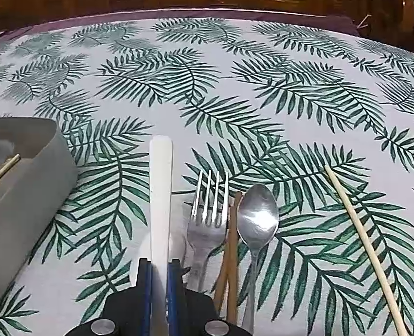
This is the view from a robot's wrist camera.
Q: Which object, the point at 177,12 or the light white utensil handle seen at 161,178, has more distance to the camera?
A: point at 177,12
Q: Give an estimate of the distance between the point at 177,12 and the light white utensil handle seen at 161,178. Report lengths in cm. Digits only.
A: 113.0
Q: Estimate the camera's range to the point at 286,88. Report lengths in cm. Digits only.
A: 35.1
